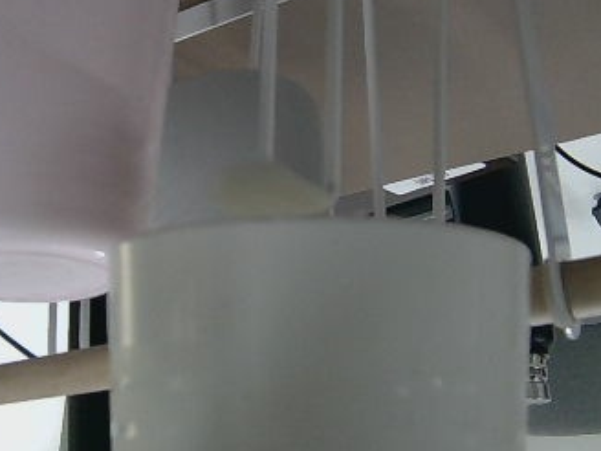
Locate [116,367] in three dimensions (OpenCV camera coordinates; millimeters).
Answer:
(-28, 21, 126)

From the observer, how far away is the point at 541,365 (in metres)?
0.729

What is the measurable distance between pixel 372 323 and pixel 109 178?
0.302 feet

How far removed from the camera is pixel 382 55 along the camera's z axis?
0.421 meters

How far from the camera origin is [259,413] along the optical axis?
109mm

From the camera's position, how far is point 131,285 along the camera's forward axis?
124 mm

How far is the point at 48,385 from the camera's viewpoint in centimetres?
25.7

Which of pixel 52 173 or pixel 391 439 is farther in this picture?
pixel 52 173

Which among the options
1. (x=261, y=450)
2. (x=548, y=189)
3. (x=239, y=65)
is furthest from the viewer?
(x=239, y=65)

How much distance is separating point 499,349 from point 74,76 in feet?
0.358

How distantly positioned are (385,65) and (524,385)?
0.318 meters

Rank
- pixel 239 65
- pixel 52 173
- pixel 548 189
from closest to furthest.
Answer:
pixel 52 173
pixel 548 189
pixel 239 65

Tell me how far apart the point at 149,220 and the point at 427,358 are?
0.103 meters

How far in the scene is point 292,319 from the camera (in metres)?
0.109

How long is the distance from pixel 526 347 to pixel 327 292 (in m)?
0.038

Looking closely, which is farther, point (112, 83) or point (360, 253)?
point (112, 83)

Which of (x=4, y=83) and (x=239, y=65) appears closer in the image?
(x=4, y=83)

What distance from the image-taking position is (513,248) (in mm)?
124

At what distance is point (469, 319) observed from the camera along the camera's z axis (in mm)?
117

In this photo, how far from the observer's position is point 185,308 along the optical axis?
11.4cm

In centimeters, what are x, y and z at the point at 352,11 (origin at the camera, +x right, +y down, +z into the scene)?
(2.3, -9.7, 38.3)

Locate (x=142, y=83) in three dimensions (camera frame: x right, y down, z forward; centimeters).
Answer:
(-3.7, -3.3, 19.6)

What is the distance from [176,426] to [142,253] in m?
0.025
